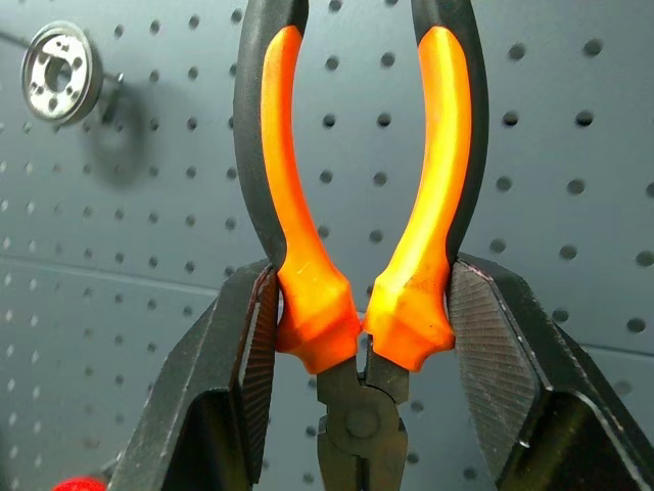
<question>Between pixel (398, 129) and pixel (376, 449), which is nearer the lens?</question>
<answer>Pixel (376, 449)</answer>
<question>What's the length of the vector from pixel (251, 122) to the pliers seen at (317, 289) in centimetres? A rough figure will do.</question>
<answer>Approx. 4 cm</answer>
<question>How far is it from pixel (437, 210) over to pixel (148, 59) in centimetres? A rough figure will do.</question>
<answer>Approx. 22 cm</answer>
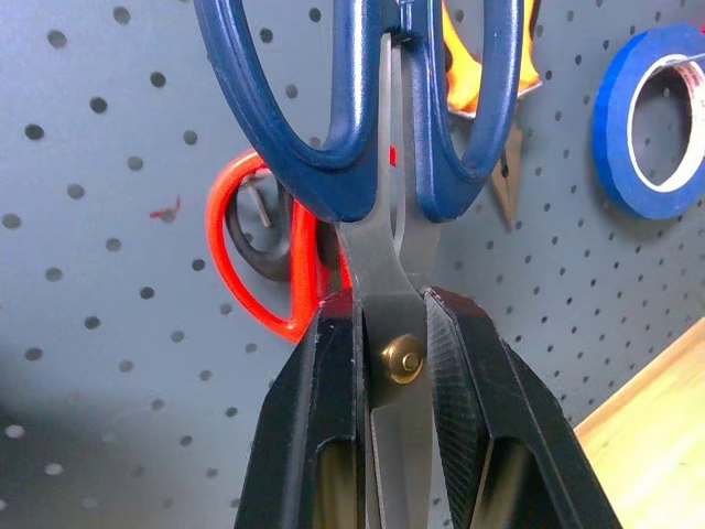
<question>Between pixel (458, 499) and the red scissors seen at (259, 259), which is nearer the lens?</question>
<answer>Pixel (458, 499)</answer>
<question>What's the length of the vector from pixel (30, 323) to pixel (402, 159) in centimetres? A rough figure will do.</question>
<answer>Approx. 17 cm</answer>
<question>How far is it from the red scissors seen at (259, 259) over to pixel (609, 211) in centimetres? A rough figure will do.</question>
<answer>Approx. 24 cm</answer>
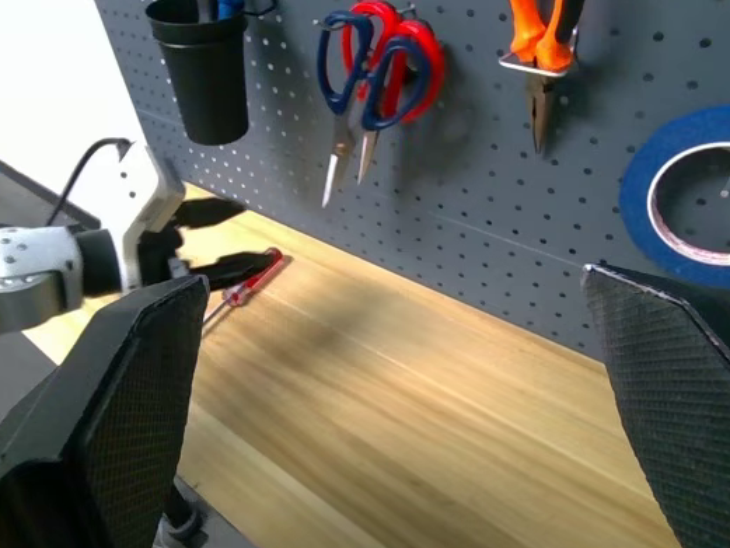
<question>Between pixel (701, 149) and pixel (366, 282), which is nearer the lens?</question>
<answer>Pixel (701, 149)</answer>
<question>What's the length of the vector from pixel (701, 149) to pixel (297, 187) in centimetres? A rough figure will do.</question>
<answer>Approx. 43 cm</answer>
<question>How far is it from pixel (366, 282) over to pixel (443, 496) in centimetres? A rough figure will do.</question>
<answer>Approx. 24 cm</answer>
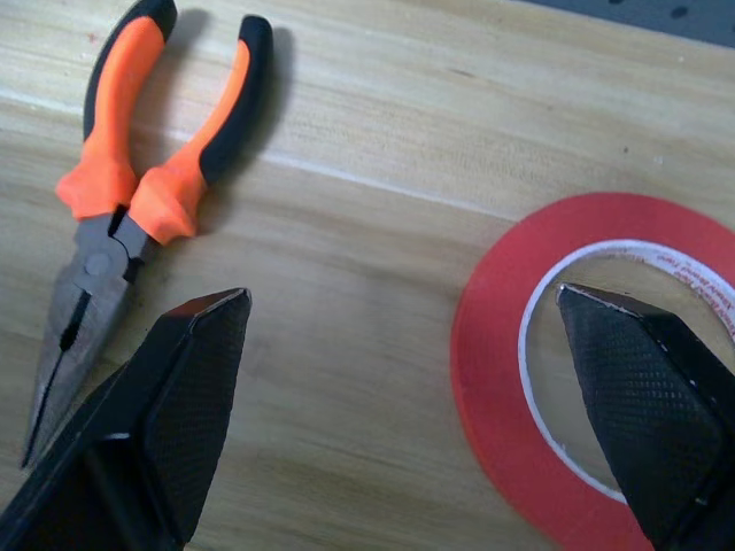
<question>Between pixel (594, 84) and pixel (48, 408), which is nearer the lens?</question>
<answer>Pixel (48, 408)</answer>
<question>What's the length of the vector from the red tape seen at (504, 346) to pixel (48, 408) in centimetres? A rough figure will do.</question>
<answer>Approx. 13 cm</answer>
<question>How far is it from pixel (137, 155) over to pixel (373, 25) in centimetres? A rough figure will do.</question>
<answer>Approx. 11 cm</answer>
